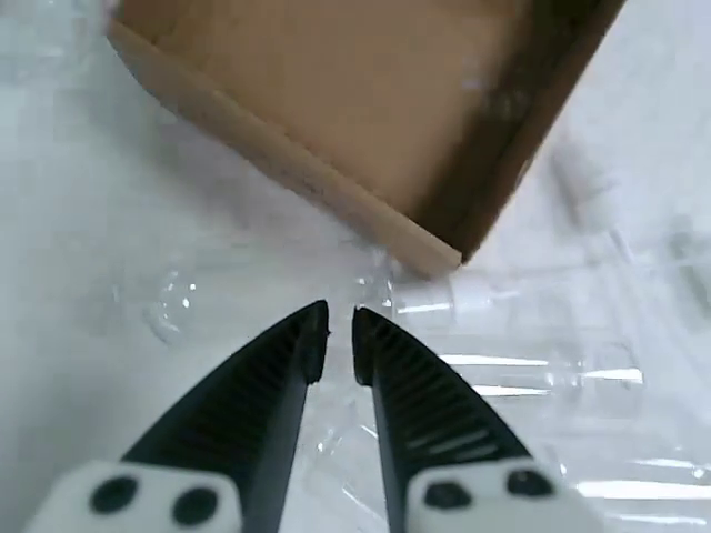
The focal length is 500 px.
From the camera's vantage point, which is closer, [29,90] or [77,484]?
[77,484]

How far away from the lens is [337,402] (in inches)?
8.78

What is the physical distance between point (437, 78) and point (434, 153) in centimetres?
4.0

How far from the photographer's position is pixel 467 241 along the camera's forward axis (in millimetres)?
211

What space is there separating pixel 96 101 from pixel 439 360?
0.691 ft

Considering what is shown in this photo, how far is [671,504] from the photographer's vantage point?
22.6 cm

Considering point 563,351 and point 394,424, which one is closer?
point 394,424

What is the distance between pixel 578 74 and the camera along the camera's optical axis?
0.209 m

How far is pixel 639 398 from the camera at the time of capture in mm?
235

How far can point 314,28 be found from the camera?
251 millimetres

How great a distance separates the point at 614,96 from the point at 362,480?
0.228 meters

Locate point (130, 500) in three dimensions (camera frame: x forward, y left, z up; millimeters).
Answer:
(71, 33, -33)

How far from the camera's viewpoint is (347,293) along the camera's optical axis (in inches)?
9.12

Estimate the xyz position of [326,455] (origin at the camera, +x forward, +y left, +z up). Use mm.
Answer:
(218, 16, -82)

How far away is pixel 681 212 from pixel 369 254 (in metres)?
0.160

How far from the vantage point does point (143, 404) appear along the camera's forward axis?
0.215m

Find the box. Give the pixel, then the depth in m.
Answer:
(367, 111), 0.247 m
